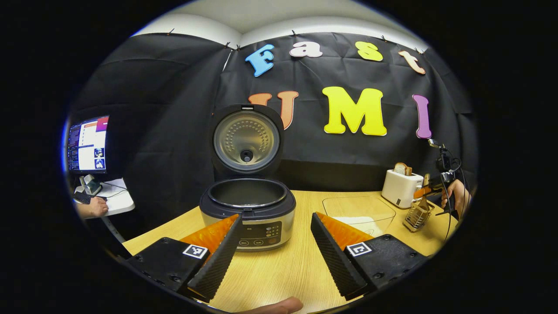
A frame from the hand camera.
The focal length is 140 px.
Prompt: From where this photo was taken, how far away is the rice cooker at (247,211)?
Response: 224 mm

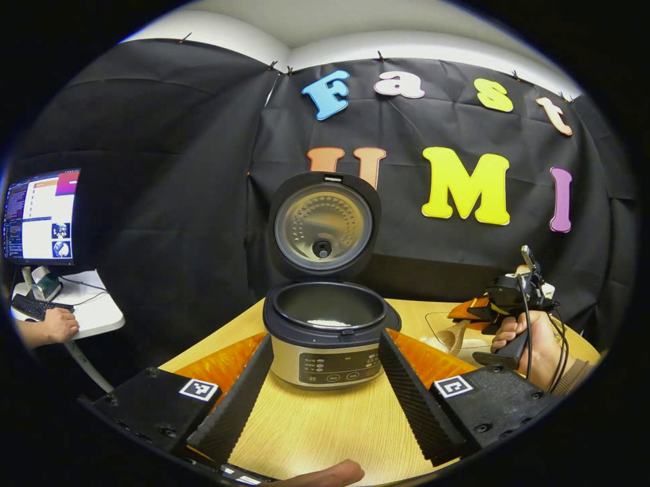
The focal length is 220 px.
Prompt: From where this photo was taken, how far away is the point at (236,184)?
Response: 851 mm

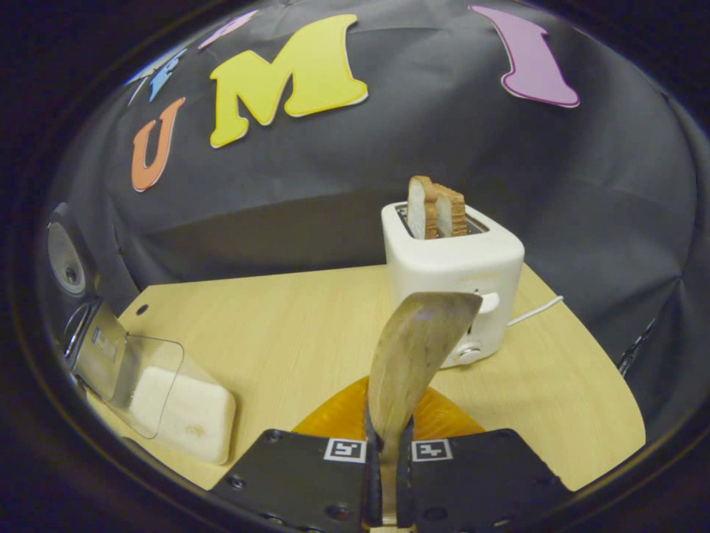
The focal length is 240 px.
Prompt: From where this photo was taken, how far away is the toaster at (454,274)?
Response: 173 mm

